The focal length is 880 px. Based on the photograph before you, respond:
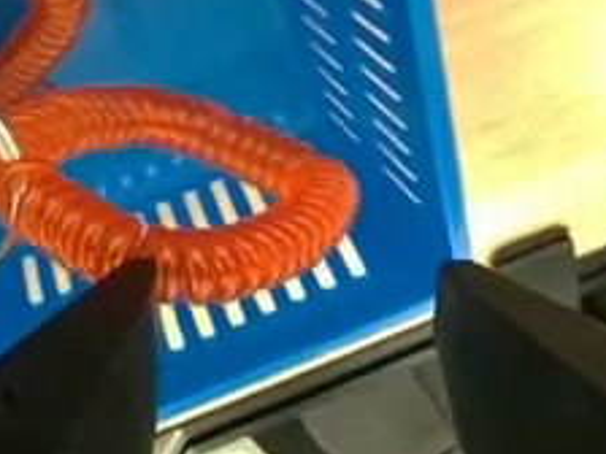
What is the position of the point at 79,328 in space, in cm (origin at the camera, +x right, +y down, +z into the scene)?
(-2.1, 1.0, 8.4)

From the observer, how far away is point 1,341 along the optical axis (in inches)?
7.66

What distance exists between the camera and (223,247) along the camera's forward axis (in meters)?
0.12

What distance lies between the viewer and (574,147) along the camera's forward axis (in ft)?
0.87

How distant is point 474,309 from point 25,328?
0.431ft

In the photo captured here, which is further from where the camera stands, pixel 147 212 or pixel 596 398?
pixel 147 212

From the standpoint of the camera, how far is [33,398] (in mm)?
69

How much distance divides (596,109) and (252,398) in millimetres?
139

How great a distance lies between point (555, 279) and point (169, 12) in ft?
0.54

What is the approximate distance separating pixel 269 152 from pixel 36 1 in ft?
0.18

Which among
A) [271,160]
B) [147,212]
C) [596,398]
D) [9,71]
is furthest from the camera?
[147,212]

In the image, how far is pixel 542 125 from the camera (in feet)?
0.83

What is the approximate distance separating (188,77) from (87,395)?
0.14 meters

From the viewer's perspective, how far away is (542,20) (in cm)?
22.8

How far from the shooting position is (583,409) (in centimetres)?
7.7

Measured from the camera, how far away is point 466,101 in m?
0.24

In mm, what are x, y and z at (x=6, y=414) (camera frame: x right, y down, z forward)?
(-23, 14, 66)

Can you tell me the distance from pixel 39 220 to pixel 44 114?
0.02 m

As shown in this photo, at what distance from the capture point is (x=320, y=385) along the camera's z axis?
0.30 m

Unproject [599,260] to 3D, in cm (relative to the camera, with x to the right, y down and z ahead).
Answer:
(9.8, 1.0, 30.6)

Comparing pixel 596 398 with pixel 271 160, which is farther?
pixel 271 160

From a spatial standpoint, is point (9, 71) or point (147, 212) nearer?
point (9, 71)

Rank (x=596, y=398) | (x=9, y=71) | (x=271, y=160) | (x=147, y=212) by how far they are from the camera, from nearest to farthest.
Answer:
(x=596, y=398) < (x=271, y=160) < (x=9, y=71) < (x=147, y=212)
